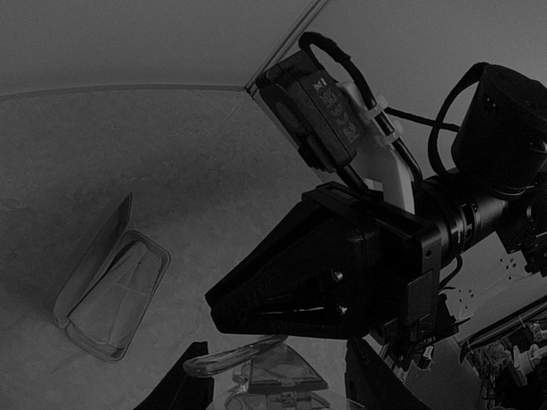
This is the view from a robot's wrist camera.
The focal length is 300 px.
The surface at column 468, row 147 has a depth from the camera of 15 cm.
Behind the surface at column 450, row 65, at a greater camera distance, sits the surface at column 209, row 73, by 13 cm.
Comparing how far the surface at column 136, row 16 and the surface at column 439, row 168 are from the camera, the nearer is the surface at column 439, row 168.
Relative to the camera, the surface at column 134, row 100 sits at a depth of 52 cm.
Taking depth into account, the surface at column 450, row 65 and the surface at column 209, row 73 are 60 cm apart.
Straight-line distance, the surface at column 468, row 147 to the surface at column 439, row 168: 3 cm.
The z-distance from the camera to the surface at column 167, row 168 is 47 cm.
